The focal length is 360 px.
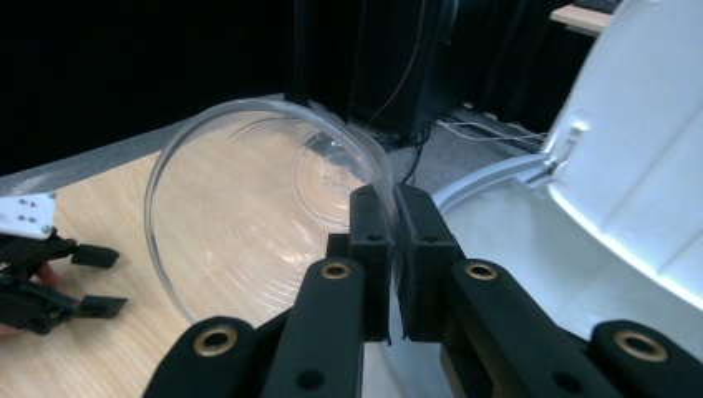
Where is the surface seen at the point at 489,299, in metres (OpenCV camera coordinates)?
(0.024, 0.018, 0.063)

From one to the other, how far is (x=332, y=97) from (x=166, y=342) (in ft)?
4.735

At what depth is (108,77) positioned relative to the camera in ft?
3.731

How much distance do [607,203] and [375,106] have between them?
155.2 cm

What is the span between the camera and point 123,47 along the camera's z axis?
3.677ft

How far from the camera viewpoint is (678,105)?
0.161 m

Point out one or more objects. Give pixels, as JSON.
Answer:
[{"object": "clear cup", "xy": [249, 224]}]

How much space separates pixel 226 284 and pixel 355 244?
12.1cm

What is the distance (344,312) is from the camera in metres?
0.061

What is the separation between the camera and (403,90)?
61.98 inches

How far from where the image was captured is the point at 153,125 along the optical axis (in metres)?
1.329

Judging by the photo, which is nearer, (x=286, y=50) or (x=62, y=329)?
(x=62, y=329)

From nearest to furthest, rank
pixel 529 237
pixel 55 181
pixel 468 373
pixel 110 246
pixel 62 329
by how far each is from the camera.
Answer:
1. pixel 468 373
2. pixel 529 237
3. pixel 62 329
4. pixel 110 246
5. pixel 55 181

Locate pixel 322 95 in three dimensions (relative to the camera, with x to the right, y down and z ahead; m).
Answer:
(-0.132, -0.478, 1.673)

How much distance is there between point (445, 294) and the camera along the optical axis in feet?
0.248

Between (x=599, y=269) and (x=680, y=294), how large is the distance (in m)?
0.054

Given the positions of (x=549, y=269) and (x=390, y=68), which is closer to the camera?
(x=549, y=269)

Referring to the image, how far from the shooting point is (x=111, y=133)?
4.076 ft
